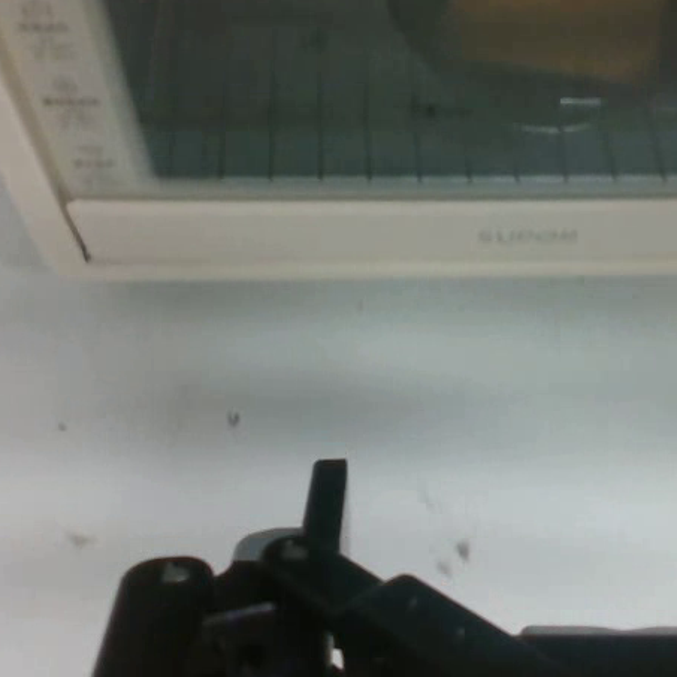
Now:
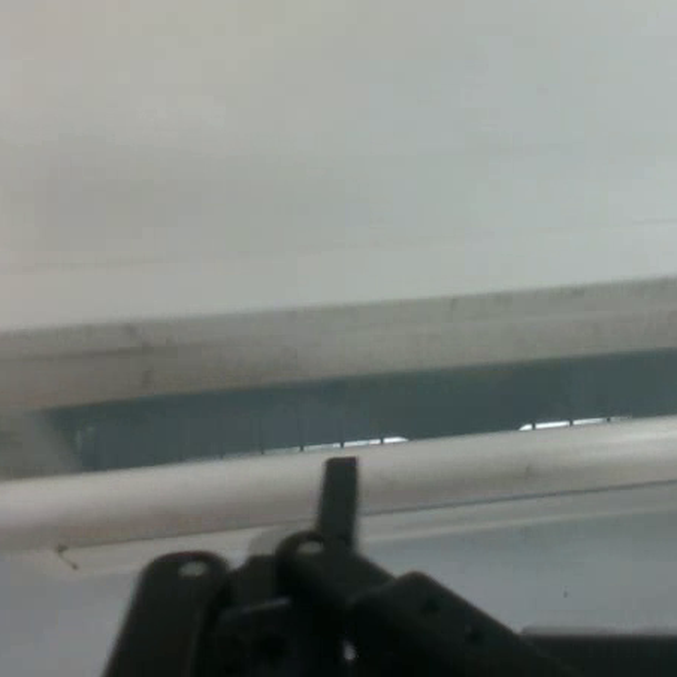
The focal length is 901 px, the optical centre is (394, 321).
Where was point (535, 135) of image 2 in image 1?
out of view
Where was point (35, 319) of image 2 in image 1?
out of view
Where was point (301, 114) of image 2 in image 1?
out of view
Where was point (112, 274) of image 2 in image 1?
out of view
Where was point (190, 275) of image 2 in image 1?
out of view
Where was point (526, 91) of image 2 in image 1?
out of view
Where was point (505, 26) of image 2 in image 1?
out of view
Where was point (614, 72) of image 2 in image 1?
out of view
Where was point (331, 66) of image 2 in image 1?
out of view
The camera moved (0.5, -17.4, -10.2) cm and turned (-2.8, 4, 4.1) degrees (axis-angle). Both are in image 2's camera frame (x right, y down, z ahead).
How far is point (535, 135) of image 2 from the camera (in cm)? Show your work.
In image 1: out of view, so can't triangulate
Depth by eye ≈ 30.5 cm
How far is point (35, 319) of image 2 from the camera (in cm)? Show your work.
In image 1: out of view, so can't triangulate
Depth by eye ≈ 26.5 cm
